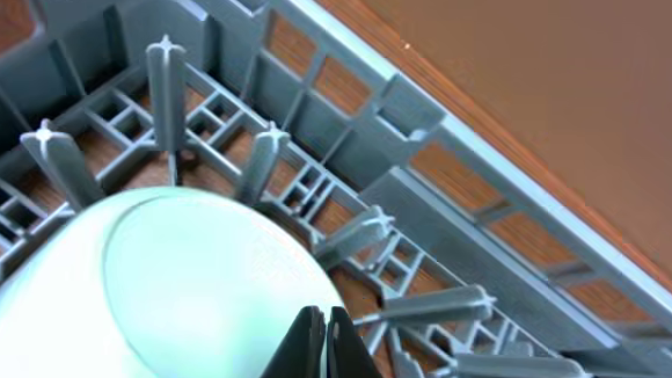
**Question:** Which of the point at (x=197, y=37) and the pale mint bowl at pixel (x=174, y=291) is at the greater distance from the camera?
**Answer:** Looks like the point at (x=197, y=37).

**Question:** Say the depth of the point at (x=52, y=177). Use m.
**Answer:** It's about 0.127m away.

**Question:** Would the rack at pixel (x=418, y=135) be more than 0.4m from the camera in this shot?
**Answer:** no

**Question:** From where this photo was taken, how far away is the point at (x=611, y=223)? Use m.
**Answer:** 0.342m.

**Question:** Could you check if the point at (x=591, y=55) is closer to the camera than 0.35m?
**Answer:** yes

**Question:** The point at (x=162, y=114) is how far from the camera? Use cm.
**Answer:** Estimated at 17.0cm.

